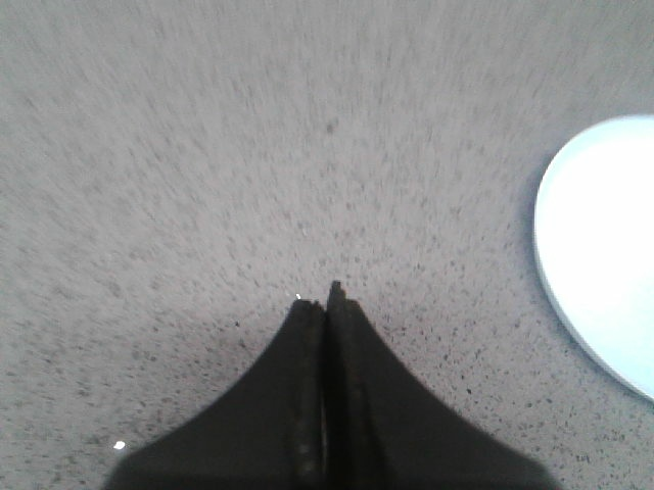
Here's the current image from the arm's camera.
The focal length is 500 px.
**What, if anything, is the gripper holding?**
Nothing.

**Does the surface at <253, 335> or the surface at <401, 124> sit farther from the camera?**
The surface at <401, 124>

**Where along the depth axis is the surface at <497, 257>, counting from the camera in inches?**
11.4 in

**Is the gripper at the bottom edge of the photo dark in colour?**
Yes, it is dark.

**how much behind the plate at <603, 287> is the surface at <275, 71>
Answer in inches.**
2.3 in

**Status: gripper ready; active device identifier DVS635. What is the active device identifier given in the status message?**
The active device identifier is DVS635.

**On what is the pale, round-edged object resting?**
On a grey speckled surface.

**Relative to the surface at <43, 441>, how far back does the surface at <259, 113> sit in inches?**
3.8 in

